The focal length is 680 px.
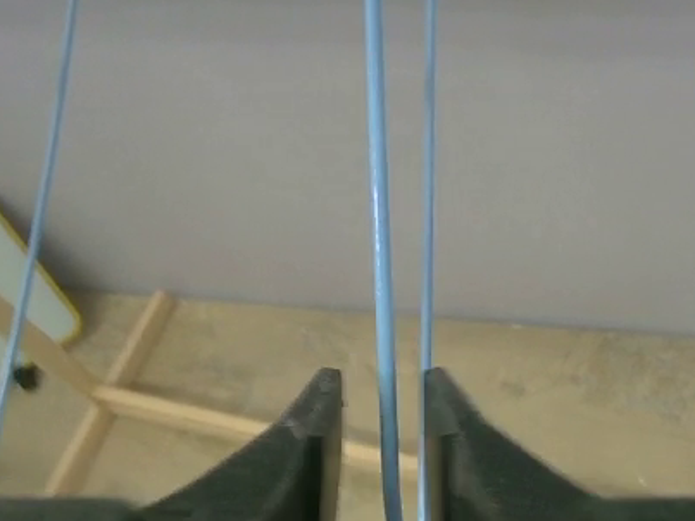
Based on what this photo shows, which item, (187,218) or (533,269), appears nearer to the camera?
(533,269)

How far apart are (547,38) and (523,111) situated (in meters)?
0.06

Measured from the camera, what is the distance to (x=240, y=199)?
63.2cm

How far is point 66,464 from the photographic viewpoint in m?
0.66

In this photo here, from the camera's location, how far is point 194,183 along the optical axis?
634mm

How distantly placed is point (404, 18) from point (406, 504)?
0.39 metres

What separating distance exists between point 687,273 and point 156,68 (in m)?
0.46

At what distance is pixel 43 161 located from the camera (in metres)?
0.66

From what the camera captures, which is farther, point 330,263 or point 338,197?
point 330,263

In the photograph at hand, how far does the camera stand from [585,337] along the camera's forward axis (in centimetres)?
63.8

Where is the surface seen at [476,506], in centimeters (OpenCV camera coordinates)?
(1.5, 2.8, 7.4)

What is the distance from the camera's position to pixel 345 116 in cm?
52.4

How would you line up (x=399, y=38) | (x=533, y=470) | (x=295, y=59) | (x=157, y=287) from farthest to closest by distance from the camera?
(x=157, y=287)
(x=295, y=59)
(x=399, y=38)
(x=533, y=470)

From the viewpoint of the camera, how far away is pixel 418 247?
2.039 feet

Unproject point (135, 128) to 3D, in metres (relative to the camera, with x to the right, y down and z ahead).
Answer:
(-0.179, -0.111, 0.595)

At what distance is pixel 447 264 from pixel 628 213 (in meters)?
0.17

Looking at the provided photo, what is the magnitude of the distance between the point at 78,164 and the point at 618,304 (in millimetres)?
519

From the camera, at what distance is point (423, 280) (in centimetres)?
64.1

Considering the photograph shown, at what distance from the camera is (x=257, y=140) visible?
0.57m

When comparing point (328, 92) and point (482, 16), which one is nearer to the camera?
point (482, 16)

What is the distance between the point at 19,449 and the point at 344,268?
39.4 cm

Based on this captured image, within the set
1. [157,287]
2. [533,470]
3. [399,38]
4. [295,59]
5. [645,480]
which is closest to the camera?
[533,470]

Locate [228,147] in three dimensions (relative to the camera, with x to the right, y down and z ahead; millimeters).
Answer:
(-99, -94, 584)
